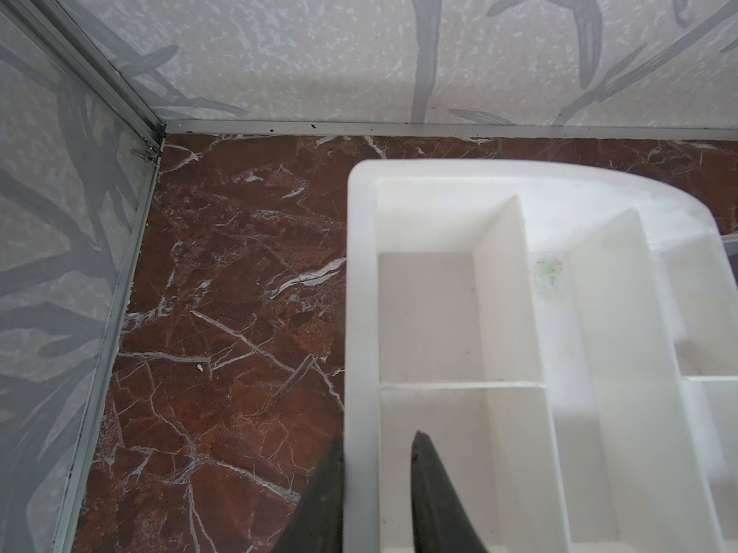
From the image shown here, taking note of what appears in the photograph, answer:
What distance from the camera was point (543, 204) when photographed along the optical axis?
127 mm

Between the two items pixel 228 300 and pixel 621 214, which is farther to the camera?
pixel 228 300

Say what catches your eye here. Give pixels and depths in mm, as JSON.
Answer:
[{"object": "faint green stain", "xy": [548, 272], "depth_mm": 160}, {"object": "white plastic drawer organizer", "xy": [360, 286], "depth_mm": 98}]

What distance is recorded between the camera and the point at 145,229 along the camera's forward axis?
1.310 feet

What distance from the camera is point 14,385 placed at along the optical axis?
322 millimetres

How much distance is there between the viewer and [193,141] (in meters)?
0.431

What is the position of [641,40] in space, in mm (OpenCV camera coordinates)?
(303, -246, 333)

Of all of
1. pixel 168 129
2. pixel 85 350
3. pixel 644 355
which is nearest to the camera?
pixel 644 355

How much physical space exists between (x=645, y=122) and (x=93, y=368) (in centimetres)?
80.8

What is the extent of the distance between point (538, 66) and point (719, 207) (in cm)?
29.1

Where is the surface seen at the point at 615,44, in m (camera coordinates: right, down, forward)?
(0.277, -0.245, 0.337)

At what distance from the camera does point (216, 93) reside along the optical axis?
420 mm

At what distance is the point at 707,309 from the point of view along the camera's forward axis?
0.137m

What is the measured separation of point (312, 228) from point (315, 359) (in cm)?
15.0

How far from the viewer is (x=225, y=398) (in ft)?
1.126

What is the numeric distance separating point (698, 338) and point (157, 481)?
1.464 feet

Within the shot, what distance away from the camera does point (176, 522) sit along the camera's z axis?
314mm

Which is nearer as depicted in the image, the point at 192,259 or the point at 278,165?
the point at 192,259
